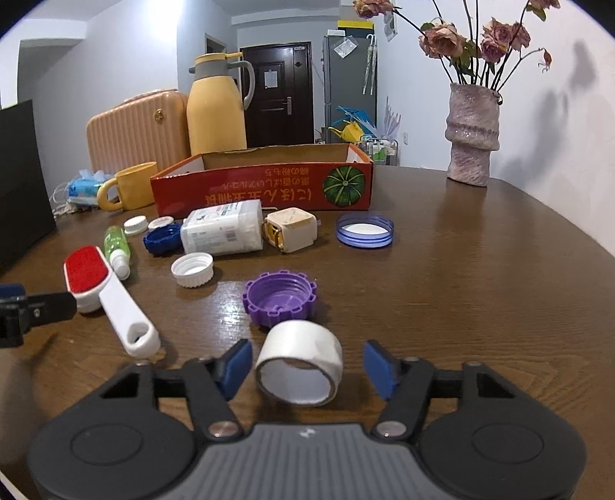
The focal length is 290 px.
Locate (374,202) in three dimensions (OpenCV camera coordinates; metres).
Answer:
(0.103, -0.118, 0.434)

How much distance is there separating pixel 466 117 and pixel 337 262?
51.3 cm

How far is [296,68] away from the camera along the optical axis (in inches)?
148.36

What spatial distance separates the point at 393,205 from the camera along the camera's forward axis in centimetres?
42.8

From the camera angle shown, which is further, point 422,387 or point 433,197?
point 433,197

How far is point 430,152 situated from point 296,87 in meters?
3.659

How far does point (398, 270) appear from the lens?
270 millimetres

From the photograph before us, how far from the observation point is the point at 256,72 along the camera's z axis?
3.823 m

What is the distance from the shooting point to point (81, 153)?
8.036 feet

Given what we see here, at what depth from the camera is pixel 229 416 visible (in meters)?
0.061

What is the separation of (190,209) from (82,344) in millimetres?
268

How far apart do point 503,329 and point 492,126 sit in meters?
0.538

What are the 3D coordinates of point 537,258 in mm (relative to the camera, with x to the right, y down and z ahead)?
(302, -26, 287)

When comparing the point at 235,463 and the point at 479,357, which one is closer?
the point at 235,463

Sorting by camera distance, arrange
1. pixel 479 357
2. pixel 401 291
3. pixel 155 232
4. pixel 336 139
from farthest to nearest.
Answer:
pixel 336 139
pixel 155 232
pixel 401 291
pixel 479 357

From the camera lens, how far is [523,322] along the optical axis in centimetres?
19.7

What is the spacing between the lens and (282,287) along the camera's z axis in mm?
227
